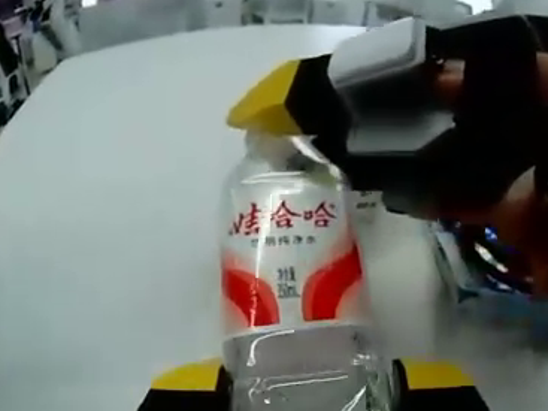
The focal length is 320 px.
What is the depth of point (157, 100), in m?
0.37
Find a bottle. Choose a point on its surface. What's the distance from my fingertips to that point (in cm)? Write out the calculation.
Where the fingertips would meet: at (295, 351), depth ≈ 12.4 cm
Bottle: at (311, 396), depth ≈ 8.0 cm
Forward = object depth − fingertip depth = 8.0 − 12.4 = -4.4 cm
Right of the fingertips ≈ 0.5 cm
Down from the fingertips ≈ -0.3 cm
Distance = √(forward² + right² + down²) = √((-4.4)² + 0.5² + (-0.3)²) = 4.4 cm
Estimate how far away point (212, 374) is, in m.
0.09
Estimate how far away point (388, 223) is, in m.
0.23
